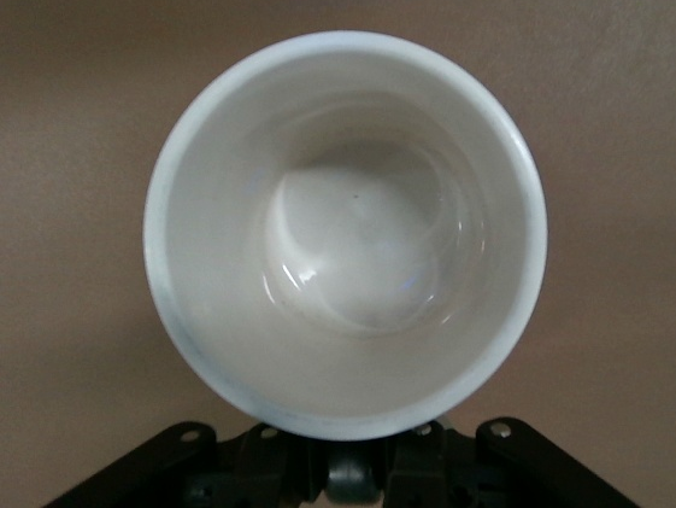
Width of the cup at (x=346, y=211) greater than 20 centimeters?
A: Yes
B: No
B
